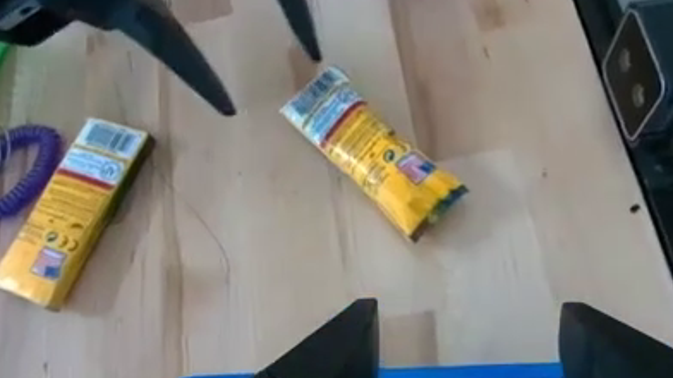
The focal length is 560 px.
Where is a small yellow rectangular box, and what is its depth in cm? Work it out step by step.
Location: (40, 267)
Edge pixels: (23, 296), (121, 126)
Span in the image = √((121 − 23)² + (296 − 126)²) = 196 px
Actual span ≈ 9.3 cm
Depth = focal length × actual span / span in the image = 560 × 9.3 / 196 = 26.6 cm
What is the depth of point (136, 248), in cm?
27.1
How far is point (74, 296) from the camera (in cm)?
26.7
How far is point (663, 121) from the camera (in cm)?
22.4
